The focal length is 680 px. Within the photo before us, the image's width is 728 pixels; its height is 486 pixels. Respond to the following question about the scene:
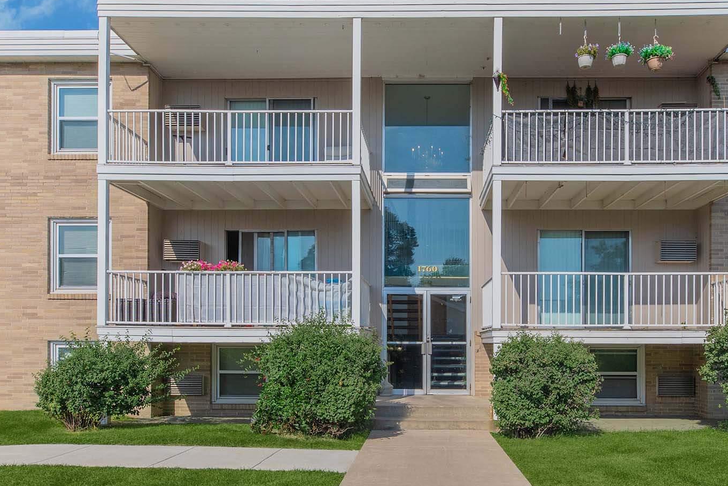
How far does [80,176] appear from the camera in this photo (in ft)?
45.7

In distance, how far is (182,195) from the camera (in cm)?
1328

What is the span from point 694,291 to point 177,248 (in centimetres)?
991

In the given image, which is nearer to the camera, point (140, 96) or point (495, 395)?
point (495, 395)

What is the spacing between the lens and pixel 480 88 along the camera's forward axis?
13859mm

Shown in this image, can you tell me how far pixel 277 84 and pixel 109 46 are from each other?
3.32 m

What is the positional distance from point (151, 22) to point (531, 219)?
776 centimetres

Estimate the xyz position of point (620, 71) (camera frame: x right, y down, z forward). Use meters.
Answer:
(5.07, -3.36, 13.08)

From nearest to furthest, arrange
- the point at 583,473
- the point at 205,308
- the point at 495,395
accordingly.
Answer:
1. the point at 583,473
2. the point at 495,395
3. the point at 205,308

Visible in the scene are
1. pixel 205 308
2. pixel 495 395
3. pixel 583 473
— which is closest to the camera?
pixel 583 473

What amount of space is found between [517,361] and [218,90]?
8506 millimetres

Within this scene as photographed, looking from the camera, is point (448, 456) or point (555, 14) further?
point (555, 14)

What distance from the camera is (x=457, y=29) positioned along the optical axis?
1174 centimetres

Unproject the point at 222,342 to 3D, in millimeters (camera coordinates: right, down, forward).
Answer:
(-2347, 1670, 11629)

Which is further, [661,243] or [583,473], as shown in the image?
[661,243]

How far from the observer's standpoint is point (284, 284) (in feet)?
38.5

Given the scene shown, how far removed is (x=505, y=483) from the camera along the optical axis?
22.9ft

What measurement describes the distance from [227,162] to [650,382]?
8.81 m

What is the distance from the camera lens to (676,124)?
11699 millimetres

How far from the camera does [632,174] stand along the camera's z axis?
428 inches

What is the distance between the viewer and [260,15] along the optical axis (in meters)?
11.5

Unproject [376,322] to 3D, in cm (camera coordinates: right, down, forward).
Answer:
(28, 158, 1348)

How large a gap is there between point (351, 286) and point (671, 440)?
5556 mm
